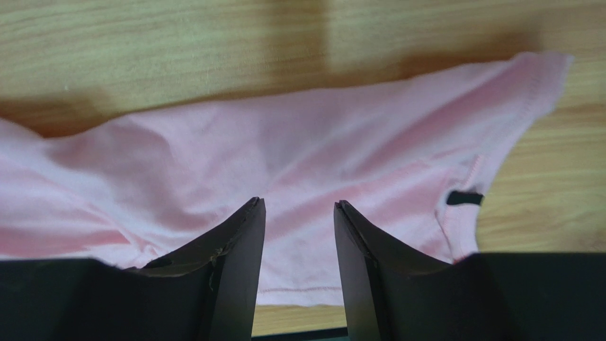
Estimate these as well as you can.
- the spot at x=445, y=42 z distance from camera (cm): 14.9
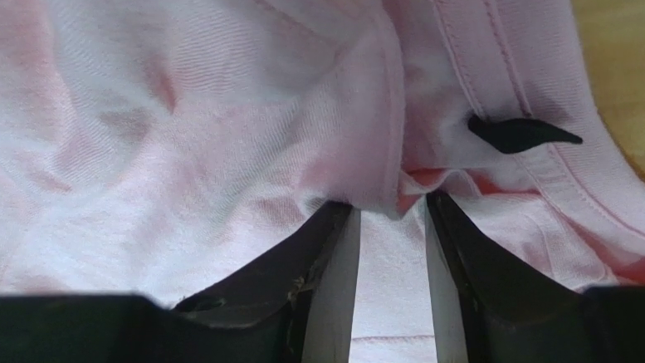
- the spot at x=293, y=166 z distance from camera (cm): 14.2
